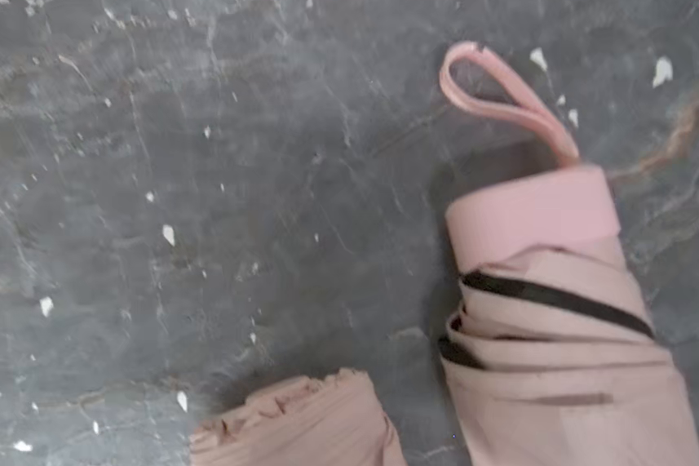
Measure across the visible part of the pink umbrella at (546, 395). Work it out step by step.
Physical size ≈ 6.8 cm
Edges: (459, 421), (671, 359)
Size in pixels = √((671 - 459)² + (421 - 359)²) = 221 px
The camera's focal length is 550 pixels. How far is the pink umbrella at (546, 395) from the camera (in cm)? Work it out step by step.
Depth = focal length · physical size / size in pixels = 550 · 6.8 / 221 = 16.9 cm
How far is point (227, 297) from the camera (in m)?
0.202
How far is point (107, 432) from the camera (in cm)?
19.8
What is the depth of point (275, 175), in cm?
20.5
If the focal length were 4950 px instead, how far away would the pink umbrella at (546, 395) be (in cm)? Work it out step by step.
Depth = focal length · physical size / size in pixels = 4950 · 6.8 / 221 = 152.3 cm
